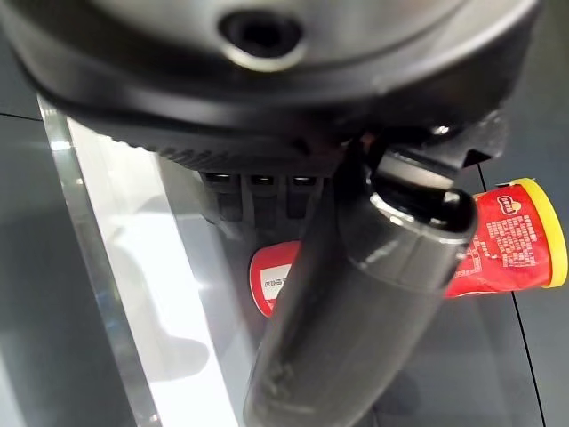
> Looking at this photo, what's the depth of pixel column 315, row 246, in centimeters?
about 8.6 centimeters
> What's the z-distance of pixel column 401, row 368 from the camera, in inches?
about 15.2 inches
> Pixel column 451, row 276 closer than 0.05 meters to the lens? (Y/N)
N
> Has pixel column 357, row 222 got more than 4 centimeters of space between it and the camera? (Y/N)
Y
